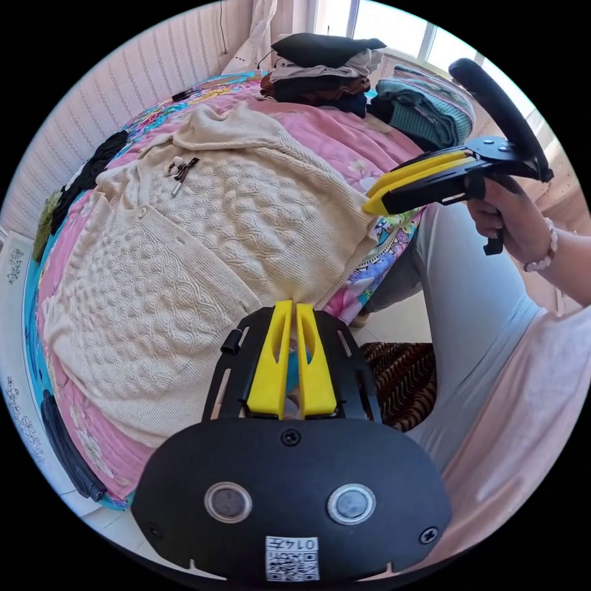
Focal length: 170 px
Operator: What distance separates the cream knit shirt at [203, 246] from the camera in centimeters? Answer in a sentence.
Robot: Its depth is about 18.5 cm.
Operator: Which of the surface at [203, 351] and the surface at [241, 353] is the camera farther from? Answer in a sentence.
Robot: The surface at [203, 351] is more distant.
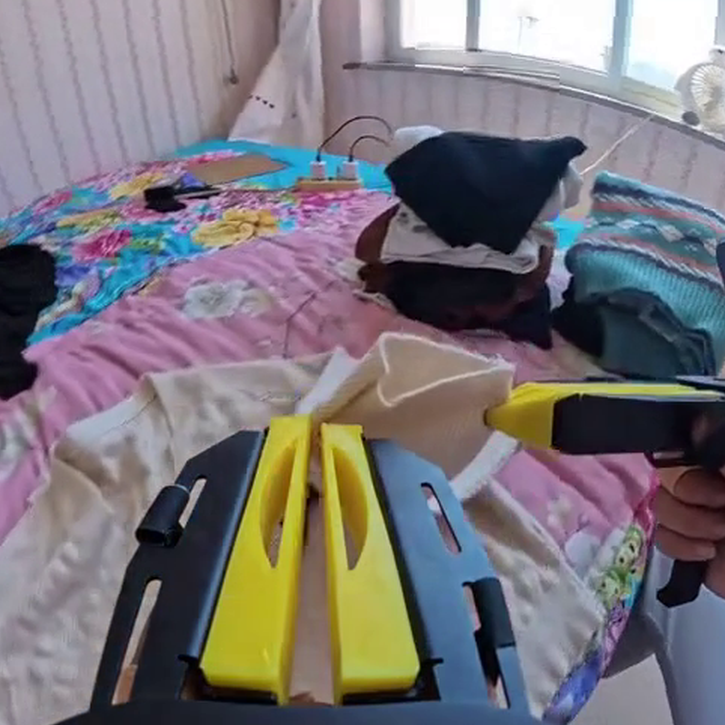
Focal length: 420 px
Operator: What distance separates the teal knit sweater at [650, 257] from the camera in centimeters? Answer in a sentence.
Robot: Its depth is about 63.8 cm.
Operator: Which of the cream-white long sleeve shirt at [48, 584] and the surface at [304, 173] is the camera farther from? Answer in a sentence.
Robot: The surface at [304, 173] is more distant.
